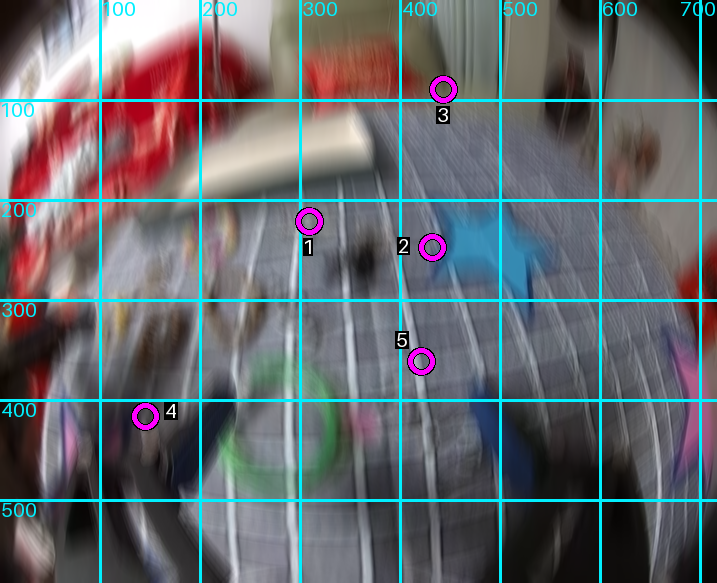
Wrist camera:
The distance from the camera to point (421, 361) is 159 mm.
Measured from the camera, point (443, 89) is 746 mm away.
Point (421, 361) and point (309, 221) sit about 153 mm from each other.
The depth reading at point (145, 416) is 150 mm.
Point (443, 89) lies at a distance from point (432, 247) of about 970 mm.
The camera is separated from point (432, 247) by 210 mm.
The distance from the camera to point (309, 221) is 234 mm.
